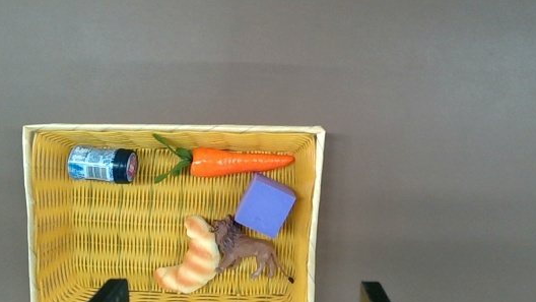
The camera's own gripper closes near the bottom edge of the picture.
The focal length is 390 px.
(1) distance left right from fingers to the carrot at pixel (209,163)?
Solution: 7 centimetres left
(2) Would you say the croissant at pixel (187,277) is left or right of the gripper?
Solution: left
(3) What distance along the pointing axis separates the jaws from the carrot at pixel (209,163)?
Solution: about 37 centimetres
